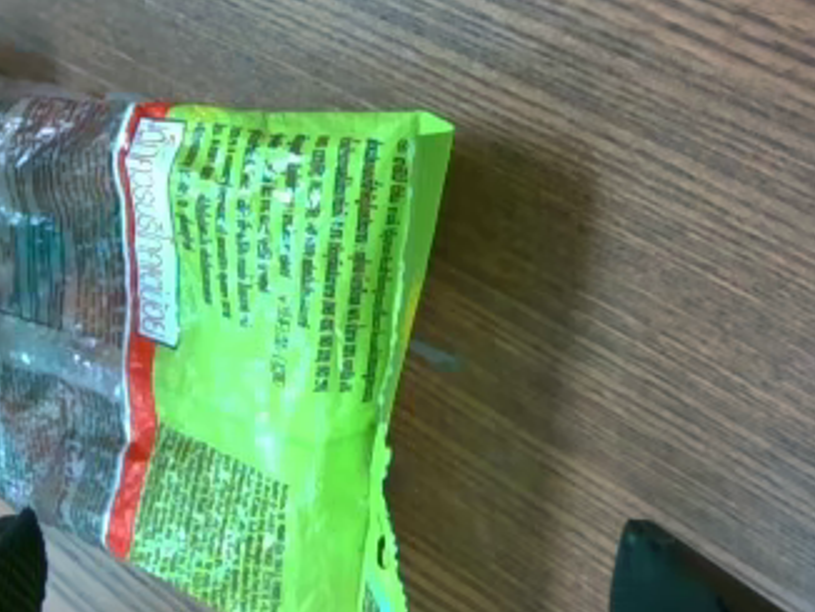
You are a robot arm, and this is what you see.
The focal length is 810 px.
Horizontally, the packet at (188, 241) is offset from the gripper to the left.
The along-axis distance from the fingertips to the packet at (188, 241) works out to 7.7 cm.
